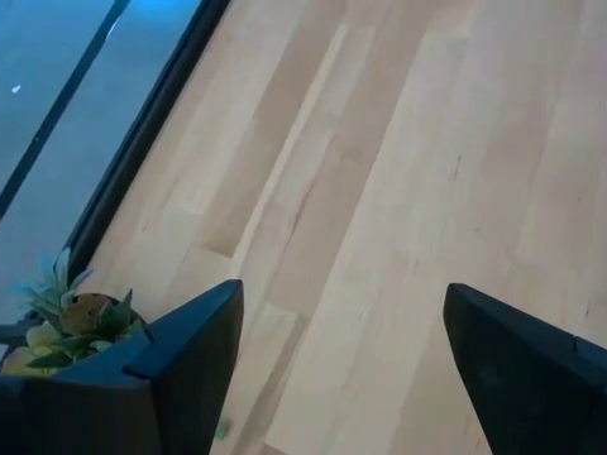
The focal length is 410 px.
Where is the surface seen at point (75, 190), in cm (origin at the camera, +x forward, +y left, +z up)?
(159.8, 89.0, 14.5)

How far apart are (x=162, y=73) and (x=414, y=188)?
0.310 m

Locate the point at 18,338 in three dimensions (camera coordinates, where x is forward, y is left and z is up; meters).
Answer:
(0.366, 0.256, -0.099)

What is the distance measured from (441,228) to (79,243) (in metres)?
0.355

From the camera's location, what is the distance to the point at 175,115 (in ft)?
1.517

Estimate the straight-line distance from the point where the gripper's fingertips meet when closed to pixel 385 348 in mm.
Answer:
246

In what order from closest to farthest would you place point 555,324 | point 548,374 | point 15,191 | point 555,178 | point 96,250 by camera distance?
point 548,374
point 555,324
point 555,178
point 96,250
point 15,191

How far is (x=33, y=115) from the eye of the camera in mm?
1795

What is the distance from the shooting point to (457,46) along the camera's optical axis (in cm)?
41.4

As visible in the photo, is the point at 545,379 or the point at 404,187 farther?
the point at 404,187

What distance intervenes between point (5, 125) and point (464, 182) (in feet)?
6.881

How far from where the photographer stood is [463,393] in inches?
12.25

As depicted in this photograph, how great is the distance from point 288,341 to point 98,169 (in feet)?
4.983

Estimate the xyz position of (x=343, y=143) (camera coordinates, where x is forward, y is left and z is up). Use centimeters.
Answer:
(40.5, -3.9, 8.3)

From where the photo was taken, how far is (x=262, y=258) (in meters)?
0.384

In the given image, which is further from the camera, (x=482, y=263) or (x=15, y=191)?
(x=15, y=191)

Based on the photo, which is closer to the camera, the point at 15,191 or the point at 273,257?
the point at 273,257

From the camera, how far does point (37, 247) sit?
154.7 cm

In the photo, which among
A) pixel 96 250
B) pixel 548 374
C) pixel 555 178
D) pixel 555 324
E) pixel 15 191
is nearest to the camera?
pixel 548 374

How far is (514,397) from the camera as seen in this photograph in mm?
75

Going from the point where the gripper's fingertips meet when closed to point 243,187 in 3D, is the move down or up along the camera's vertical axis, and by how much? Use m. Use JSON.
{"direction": "up", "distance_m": 0.060}

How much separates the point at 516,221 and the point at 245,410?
279 millimetres

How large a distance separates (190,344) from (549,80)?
42.9 cm

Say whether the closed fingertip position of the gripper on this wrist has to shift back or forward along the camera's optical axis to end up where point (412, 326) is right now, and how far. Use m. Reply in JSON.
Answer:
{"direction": "forward", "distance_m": 0.226}

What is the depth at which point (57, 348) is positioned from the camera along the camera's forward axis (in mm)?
282

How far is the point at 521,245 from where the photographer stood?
338 millimetres

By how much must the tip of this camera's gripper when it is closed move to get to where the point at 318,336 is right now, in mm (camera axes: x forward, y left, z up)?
(240, -1, -74)
